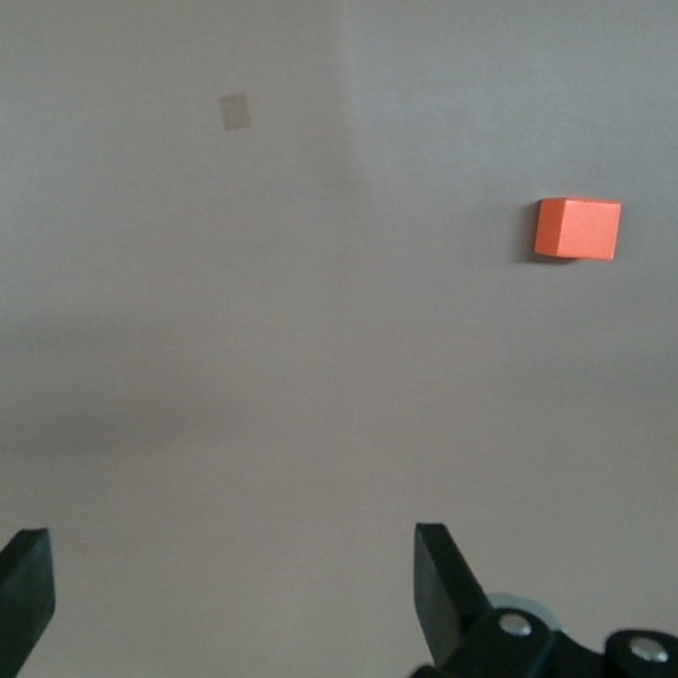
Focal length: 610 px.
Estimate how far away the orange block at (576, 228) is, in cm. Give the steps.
Physical size ≈ 4.8 cm
Opposite edges: (575, 256), (579, 198)
Apparent size = √((579 - 575)² + (256 - 198)²) = 58 px
Distance from the camera = focal length × physical size / apparent size = 610 × 4.8 / 58 = 50.5 cm
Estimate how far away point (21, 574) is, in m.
0.132
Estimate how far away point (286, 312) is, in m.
0.566
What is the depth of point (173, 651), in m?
0.619
